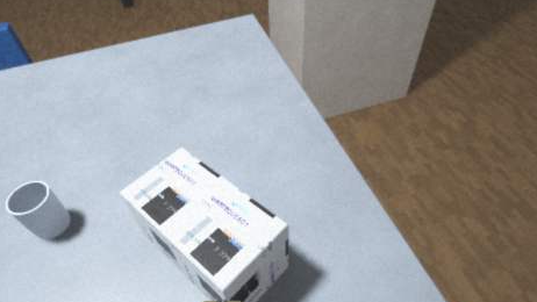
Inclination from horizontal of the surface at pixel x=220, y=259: 0 deg
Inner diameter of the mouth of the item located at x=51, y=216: 3 cm
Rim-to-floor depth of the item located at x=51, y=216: 4 cm
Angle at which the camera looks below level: 47 deg
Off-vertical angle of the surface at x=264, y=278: 0 deg
